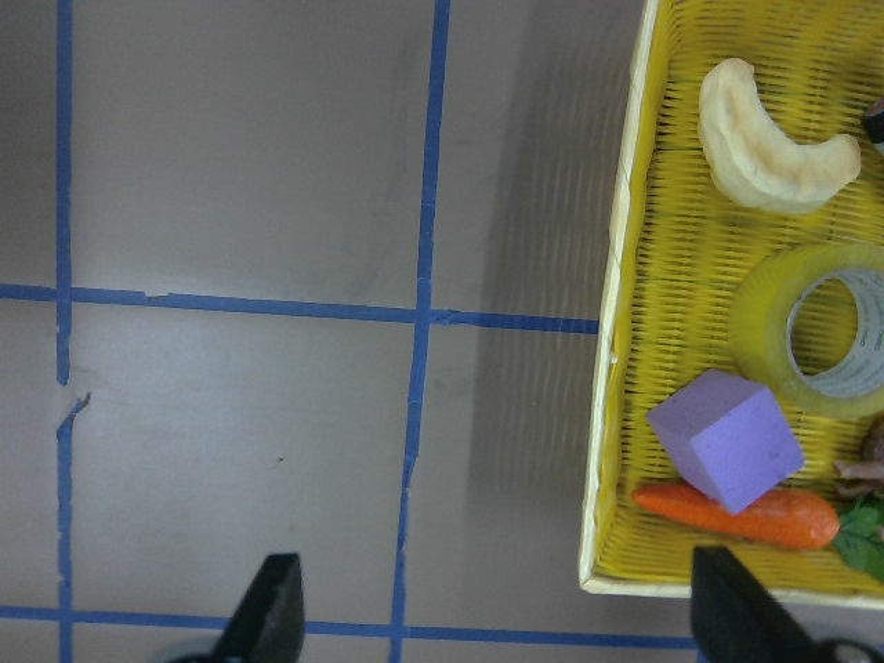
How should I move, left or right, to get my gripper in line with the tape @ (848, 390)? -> For the tape @ (848, 390), it's right.
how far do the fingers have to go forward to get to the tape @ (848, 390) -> 253 mm ahead.
